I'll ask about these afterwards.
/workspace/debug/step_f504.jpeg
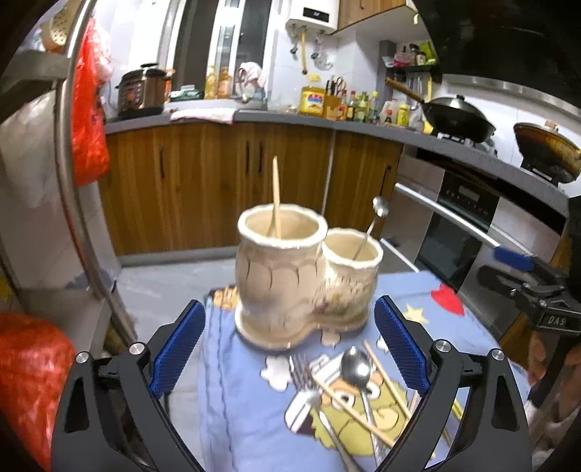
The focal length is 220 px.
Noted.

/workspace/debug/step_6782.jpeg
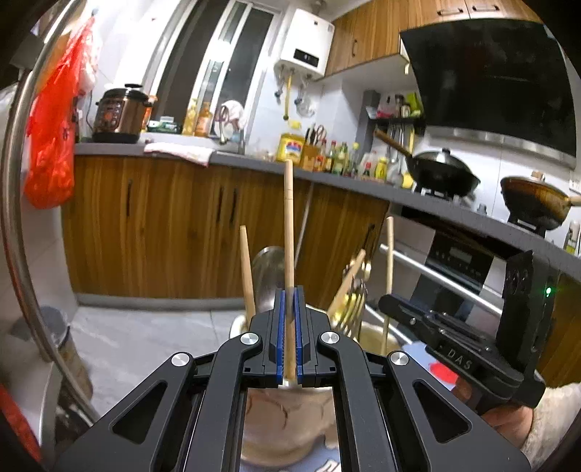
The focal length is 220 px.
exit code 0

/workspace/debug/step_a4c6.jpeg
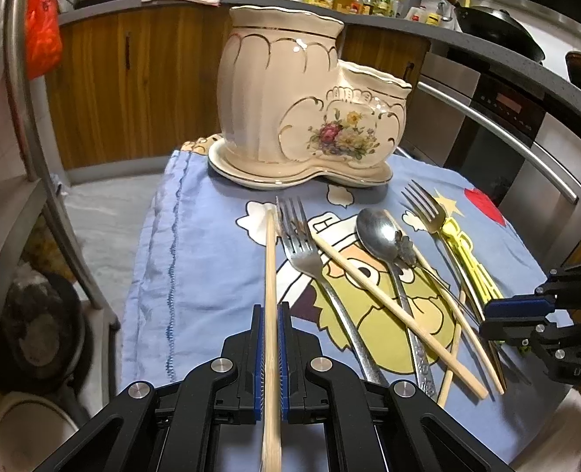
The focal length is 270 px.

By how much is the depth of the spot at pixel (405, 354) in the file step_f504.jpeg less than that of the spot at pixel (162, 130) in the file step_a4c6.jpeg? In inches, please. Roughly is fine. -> 35
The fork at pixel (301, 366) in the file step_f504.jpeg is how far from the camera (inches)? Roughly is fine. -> 9
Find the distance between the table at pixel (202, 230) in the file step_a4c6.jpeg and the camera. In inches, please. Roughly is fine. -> 7
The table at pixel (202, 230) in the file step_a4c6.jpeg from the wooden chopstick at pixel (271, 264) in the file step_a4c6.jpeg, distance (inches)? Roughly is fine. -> 2
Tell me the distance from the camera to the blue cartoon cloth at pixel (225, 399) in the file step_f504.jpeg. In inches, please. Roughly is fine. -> 7
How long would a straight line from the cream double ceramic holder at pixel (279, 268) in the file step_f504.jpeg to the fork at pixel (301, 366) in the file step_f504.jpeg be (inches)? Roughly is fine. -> 5
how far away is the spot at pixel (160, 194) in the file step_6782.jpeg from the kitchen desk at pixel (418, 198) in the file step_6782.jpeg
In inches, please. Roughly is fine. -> 36
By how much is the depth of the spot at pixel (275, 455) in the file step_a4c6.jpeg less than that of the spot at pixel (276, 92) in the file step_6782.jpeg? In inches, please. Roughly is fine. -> 50
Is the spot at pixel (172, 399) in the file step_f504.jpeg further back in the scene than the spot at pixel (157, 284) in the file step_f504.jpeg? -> no
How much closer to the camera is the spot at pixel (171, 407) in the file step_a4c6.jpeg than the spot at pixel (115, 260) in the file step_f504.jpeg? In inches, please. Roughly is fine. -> 35
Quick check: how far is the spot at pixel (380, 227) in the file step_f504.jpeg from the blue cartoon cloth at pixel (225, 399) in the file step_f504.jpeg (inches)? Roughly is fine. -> 31
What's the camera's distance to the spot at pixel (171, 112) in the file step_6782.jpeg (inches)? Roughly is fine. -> 47
